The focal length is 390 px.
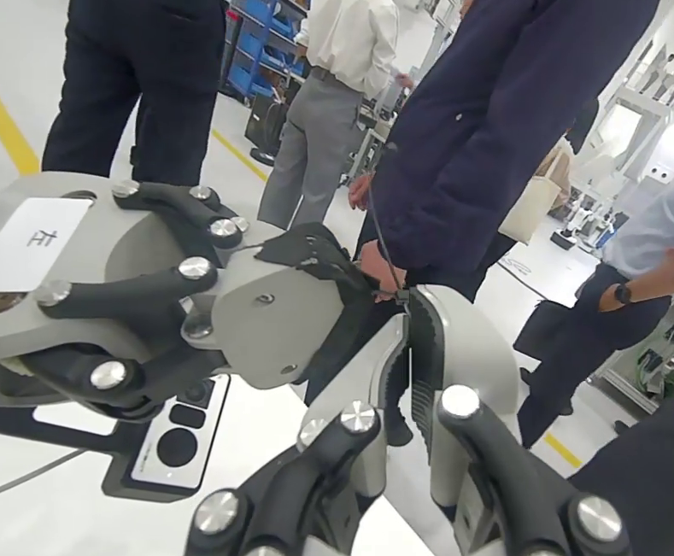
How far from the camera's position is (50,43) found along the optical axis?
3.59 metres

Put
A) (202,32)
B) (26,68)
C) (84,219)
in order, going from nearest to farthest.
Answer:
(84,219) < (202,32) < (26,68)

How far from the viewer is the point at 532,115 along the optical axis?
572 millimetres

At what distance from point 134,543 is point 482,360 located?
0.38 m

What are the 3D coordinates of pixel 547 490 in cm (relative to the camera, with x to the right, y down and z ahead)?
(3.9, 3.9, 6.1)

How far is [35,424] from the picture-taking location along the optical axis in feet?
0.61

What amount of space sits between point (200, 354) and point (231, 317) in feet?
0.06

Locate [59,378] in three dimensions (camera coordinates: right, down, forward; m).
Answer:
(-0.068, 0.027, 0.110)

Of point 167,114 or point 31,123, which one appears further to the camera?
point 31,123

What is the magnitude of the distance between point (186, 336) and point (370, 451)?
0.214 feet

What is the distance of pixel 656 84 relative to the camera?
4406mm

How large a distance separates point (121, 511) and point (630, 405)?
11.062 ft

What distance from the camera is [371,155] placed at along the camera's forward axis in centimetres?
447.4

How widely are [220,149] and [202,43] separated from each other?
95.59 inches

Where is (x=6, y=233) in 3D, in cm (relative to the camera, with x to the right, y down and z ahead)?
(-9.4, -1.1, 13.4)

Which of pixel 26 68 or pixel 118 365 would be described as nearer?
pixel 118 365

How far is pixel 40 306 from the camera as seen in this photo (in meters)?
0.11

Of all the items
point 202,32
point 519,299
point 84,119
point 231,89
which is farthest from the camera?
point 231,89

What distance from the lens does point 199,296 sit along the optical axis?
0.374ft

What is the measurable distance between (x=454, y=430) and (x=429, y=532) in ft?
4.68

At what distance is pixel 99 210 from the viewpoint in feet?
0.46

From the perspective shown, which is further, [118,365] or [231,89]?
[231,89]

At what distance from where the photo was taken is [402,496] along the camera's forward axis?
4.179 ft
